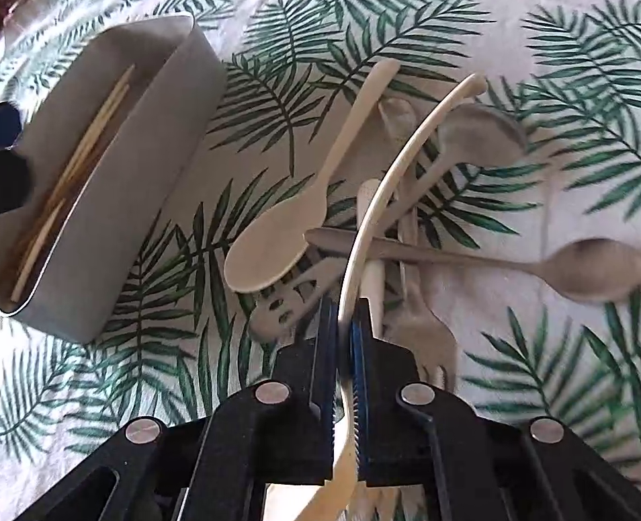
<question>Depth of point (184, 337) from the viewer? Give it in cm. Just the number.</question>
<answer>19.2</answer>
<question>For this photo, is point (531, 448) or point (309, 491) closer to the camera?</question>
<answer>point (531, 448)</answer>
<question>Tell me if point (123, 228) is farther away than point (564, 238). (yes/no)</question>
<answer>yes</answer>
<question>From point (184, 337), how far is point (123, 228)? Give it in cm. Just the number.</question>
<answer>6.7</answer>
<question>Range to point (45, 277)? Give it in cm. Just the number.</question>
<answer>16.3</answer>
